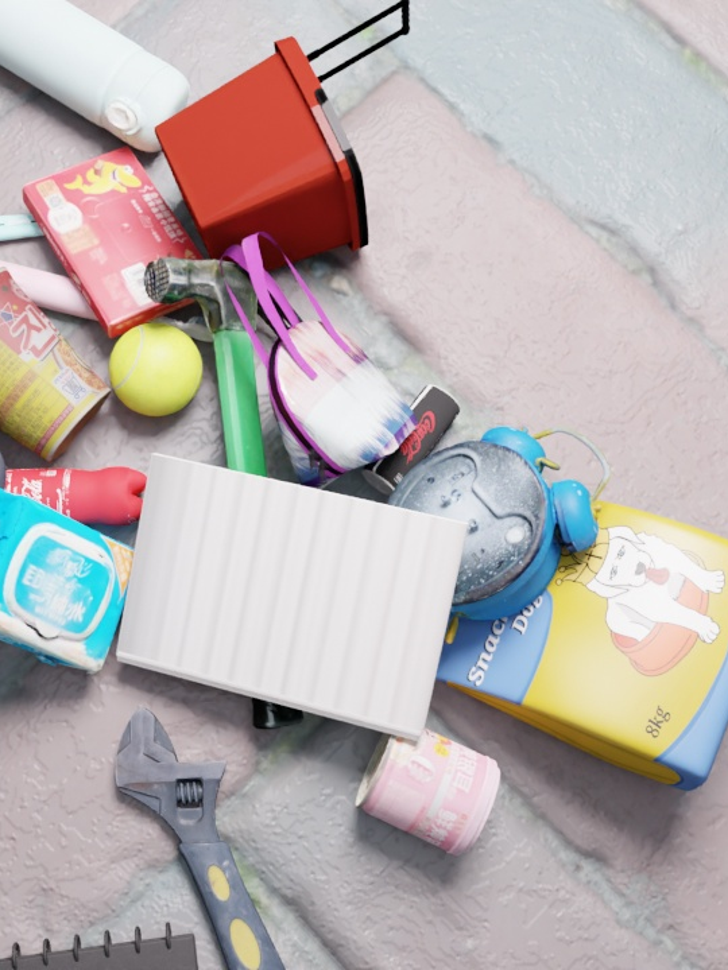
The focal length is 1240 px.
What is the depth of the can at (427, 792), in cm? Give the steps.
Edges: (372, 759), (489, 815)
Real size ~ 8.5 cm
Apparent size = sqrt((489 - 372)**2 + (815 - 759)**2) = 130 px
Depth = focal length * real size / apparent size = 1240 * 8.5 / 130 = 81.1 cm
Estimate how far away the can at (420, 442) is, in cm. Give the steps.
Edges: (447, 392), (382, 498)
Real size ~ 8.9 cm
Apparent size = sqrt((447 - 382)**2 + (498 - 392)**2) = 124 px
Depth = focal length * real size / apparent size = 1240 * 8.9 / 124 = 89.0 cm
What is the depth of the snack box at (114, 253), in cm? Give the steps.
Edges: (67, 168), (164, 314)
Real size ~ 12.8 cm
Apparent size = sqrt((164 - 67)**2 + (314 - 168)**2) = 175 px
Depth = focal length * real size / apparent size = 1240 * 12.8 / 175 = 90.7 cm
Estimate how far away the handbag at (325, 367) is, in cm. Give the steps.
Edges: (260, 233), (344, 474)
Real size ~ 17.2 cm
Apparent size = sqrt((344 - 260)**2 + (474 - 233)**2) = 255 px
Depth = focal length * real size / apparent size = 1240 * 17.2 / 255 = 83.6 cm
